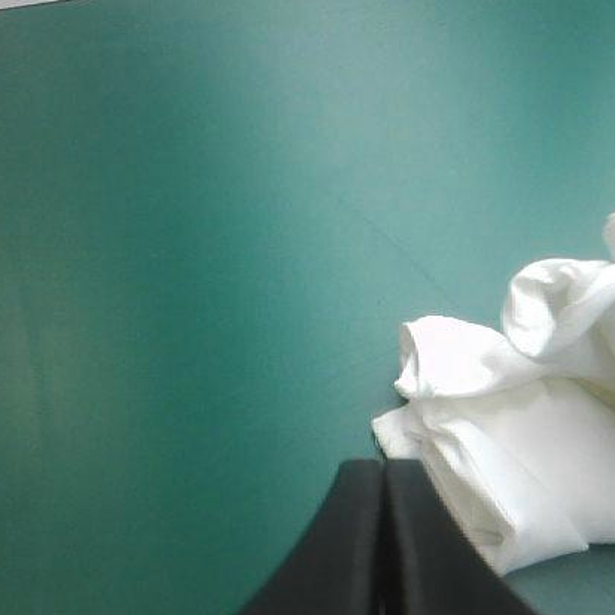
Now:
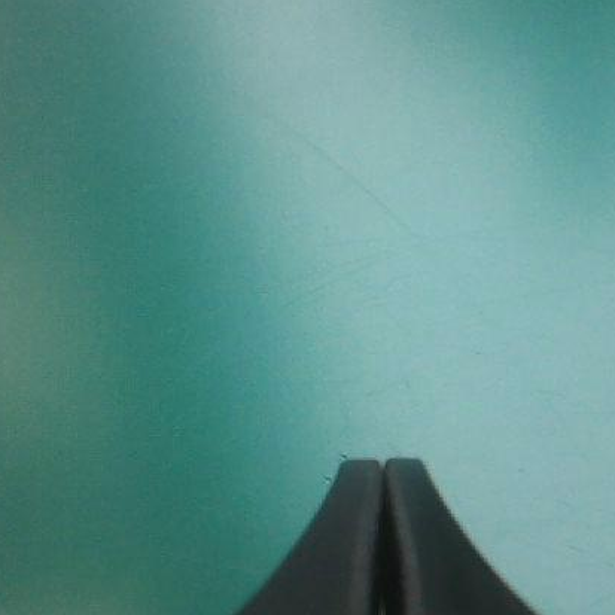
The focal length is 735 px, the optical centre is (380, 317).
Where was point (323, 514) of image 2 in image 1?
on the gripper
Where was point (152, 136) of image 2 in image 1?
[219, 208]
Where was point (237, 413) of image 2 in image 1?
[285, 479]
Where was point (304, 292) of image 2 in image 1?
[355, 363]
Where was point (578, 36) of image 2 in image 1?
out of view
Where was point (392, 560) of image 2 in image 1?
on the gripper
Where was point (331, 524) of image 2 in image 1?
on the gripper
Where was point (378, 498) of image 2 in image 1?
on the gripper
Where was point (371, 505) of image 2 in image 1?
on the gripper
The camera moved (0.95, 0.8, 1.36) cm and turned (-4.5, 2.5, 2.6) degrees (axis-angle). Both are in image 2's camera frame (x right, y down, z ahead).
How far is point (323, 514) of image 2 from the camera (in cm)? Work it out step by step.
Same point in image 1: it moves with the camera, so can't triangulate
Estimated depth ~ 9.6 cm
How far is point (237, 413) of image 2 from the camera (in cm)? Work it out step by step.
Same point in image 1: (285, 479)
Lens distortion: small
Without the rotation = (285, 479) rotated by (4.5, -2.5, -2.6) degrees = (260, 425)
Shift in x = 260 - 237 = 23 px
Pixels from centre = 260 - 380 = -120 px
Depth = (focal length * move right - pixels from centre * move ahead) / shift = (735 * 0.95 - (-120) * 1.36) / 23 = (698.25 - (-163.2)) / 23 = 861.45 / 23 = 37.5 cm
